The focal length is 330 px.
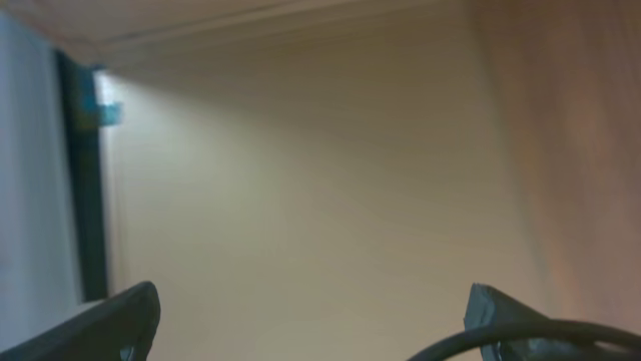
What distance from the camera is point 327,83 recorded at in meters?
0.624

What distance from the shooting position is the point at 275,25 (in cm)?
63.2

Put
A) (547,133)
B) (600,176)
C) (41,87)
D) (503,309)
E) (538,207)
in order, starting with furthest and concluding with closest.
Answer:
(41,87) → (538,207) → (547,133) → (600,176) → (503,309)

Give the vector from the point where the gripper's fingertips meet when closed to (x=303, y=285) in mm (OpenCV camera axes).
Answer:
(-23, 150, 476)

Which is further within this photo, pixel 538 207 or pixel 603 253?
pixel 538 207

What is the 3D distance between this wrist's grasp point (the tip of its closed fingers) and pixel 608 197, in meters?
0.489

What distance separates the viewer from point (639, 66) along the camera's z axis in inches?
13.45

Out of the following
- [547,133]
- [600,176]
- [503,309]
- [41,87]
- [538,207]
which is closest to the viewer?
[503,309]

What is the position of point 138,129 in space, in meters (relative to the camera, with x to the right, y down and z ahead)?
(-0.355, -0.100, 0.643)

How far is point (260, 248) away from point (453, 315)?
34.8 centimetres

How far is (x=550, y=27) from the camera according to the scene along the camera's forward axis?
17.87 inches

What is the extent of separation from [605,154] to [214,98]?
2.051ft

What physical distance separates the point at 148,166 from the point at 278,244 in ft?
0.977

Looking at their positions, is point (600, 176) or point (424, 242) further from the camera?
point (424, 242)

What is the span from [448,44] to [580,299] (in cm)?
48.3

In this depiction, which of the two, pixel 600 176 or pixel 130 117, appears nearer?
pixel 600 176

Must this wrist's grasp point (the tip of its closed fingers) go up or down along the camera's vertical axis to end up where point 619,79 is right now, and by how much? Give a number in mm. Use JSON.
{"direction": "up", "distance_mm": 149}

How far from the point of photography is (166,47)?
25.25 inches

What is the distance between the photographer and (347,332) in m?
0.553

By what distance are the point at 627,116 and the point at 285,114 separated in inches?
19.20

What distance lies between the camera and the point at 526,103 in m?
0.539

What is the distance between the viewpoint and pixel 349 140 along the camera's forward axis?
60.3 centimetres

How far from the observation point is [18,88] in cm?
54.2

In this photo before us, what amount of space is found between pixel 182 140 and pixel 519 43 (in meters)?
0.620

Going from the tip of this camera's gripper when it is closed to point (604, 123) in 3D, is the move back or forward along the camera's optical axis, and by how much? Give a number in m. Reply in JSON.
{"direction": "forward", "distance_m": 0.302}

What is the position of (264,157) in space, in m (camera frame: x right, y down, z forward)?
(-0.098, -0.041, 0.612)

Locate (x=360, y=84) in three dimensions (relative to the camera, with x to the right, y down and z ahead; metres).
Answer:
(0.082, -0.181, 0.618)
